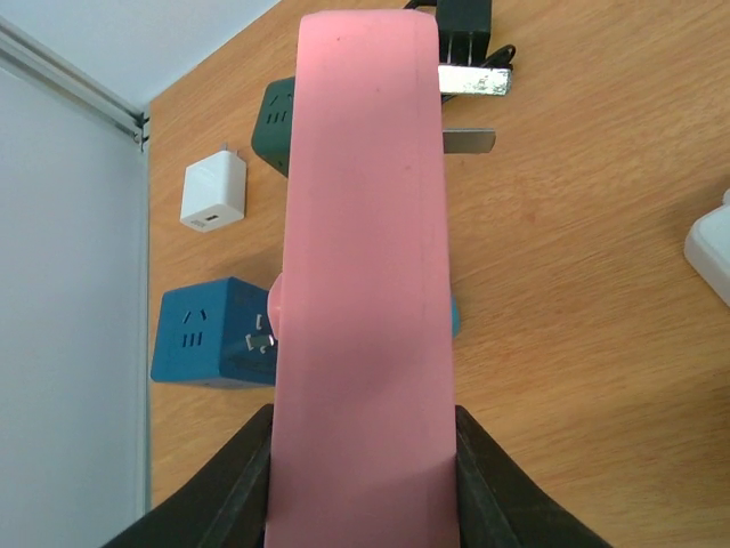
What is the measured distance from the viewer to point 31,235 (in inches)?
15.14

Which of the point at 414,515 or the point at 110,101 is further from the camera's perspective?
the point at 110,101

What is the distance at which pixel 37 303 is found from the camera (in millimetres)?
369

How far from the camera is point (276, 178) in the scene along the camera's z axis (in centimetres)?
35.7

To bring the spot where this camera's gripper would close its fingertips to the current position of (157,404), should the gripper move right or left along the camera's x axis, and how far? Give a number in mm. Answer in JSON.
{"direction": "left", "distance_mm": 158}

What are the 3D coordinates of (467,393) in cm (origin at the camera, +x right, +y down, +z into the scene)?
(5.6, 6.4, 23.4)

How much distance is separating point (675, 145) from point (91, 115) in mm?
543

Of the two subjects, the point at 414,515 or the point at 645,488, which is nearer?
the point at 414,515

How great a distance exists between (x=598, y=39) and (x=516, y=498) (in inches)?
11.33

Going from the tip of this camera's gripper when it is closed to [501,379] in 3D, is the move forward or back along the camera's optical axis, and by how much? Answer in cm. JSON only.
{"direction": "forward", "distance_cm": 13.3}

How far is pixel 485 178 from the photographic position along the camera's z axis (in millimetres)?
267

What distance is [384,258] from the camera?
0.074 metres

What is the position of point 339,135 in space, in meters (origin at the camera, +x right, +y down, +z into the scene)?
(-0.004, -0.024, 0.079)

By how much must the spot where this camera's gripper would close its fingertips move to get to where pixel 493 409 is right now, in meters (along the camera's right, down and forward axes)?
(0.066, 0.036, 0.130)

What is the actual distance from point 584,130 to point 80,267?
42.8cm

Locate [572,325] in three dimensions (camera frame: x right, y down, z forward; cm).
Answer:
(10.4, 2.7, 21.9)

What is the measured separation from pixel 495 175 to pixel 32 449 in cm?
37.9

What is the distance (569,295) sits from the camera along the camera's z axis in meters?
0.224

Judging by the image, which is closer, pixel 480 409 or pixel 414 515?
pixel 414 515

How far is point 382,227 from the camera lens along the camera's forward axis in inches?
2.96

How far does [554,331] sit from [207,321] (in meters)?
0.190

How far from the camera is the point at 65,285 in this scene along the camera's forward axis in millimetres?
395

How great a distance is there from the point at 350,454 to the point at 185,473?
0.297 metres

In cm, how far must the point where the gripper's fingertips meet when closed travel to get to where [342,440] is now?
3.0

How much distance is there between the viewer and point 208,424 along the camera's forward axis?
1.028 feet

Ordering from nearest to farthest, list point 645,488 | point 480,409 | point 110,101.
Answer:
point 645,488 → point 480,409 → point 110,101

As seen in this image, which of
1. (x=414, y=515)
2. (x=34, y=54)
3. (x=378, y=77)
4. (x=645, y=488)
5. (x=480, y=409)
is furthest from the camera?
(x=34, y=54)
